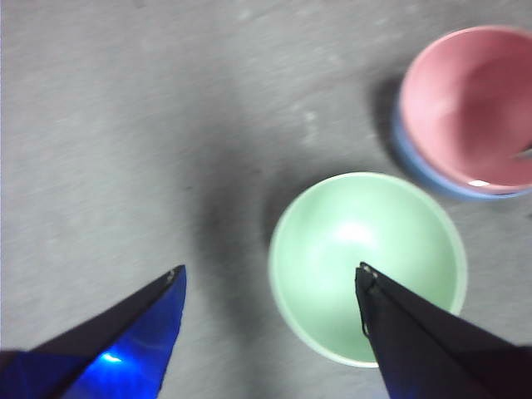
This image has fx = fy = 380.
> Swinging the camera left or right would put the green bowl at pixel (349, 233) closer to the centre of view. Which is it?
right
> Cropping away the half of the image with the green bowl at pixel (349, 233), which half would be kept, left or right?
left
